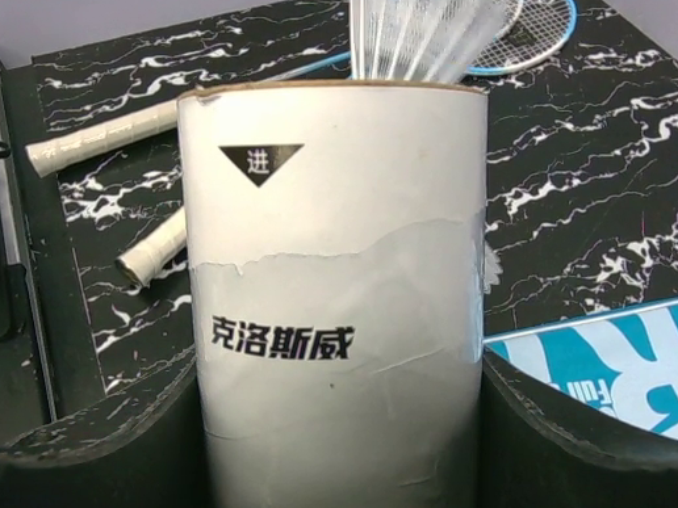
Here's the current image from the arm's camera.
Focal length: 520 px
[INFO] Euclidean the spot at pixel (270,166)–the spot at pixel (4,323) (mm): 410
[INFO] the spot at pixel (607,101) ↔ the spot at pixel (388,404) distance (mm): 602
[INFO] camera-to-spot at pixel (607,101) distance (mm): 572
